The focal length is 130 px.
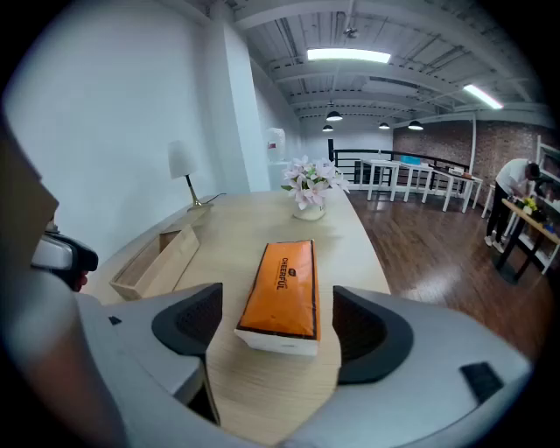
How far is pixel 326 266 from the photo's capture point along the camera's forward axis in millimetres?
255

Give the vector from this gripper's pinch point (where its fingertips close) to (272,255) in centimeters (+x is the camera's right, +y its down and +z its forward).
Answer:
(-0.2, -0.1, 9.2)

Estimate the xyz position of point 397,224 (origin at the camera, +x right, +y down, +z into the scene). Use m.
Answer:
(1.630, 0.036, 1.445)

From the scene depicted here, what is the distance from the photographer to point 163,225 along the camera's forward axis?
0.573 metres

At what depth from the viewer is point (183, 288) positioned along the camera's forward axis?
0.781 feet

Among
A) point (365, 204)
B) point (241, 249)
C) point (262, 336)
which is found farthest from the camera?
point (365, 204)

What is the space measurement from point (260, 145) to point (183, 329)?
1.607 meters

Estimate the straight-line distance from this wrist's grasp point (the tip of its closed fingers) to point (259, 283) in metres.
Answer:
0.056

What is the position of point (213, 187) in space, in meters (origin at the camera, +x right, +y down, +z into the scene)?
(-0.573, -0.304, 1.088)

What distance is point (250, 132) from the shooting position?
3.765 ft

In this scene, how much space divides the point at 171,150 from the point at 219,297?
71.6 centimetres

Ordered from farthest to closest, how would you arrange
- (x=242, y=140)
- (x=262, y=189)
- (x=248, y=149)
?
1. (x=262, y=189)
2. (x=248, y=149)
3. (x=242, y=140)

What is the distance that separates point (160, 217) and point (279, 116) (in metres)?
3.436

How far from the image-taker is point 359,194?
8.293ft

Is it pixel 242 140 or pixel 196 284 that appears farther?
pixel 242 140

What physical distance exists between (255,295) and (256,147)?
146.2 cm

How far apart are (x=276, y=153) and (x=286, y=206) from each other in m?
1.357

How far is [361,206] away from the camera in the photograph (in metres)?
2.059

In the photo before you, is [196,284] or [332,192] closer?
[196,284]

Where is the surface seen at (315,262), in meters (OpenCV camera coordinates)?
(0.052, 0.058, 0.178)

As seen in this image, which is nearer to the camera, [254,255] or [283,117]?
[254,255]

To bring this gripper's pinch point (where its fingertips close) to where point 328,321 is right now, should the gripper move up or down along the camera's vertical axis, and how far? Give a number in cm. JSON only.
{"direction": "down", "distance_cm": 9.4}

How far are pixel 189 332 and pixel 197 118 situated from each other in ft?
4.277

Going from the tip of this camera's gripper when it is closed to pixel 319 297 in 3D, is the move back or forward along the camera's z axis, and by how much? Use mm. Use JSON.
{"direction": "forward", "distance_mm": 93}

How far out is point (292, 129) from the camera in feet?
12.675

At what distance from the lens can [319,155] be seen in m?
4.793

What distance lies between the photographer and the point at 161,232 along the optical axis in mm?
324
